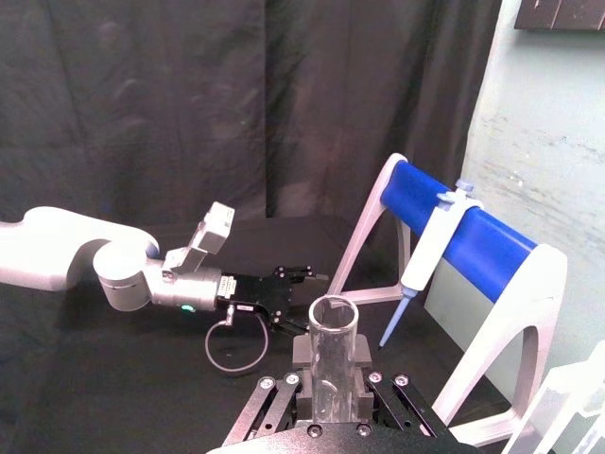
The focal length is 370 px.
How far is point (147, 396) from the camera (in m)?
0.465
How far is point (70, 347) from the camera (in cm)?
51.9
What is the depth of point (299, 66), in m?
0.790
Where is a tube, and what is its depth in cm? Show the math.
Pixel: (333, 336)
Edge pixels: (311, 358), (354, 358)
Size in the image = 354 - 311 = 43 px
Real size ≈ 1.6 cm
Depth = focal length · real size / size in the image = 370 · 1.6 / 43 = 13.8 cm
